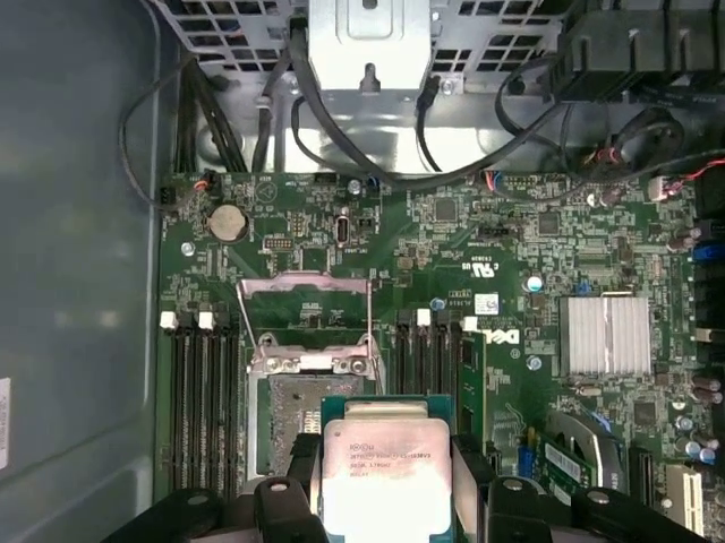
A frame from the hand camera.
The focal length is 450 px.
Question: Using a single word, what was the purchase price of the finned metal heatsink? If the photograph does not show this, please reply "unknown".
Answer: Unknown

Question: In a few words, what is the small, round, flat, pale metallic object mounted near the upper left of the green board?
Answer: A coin cell battery

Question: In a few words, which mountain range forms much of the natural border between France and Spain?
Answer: The Pyrenees

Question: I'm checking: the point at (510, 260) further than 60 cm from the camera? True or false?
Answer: false

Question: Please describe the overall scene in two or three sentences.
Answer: The photograph looks down into an open metal computer chassis containing a green circuit board populated with slots, connectors and a finned heatsink. Black gripper fingers at the bottom hold a square chip with a metal lid near an open socket bracket. Several dark cables run across the top of the chassis.

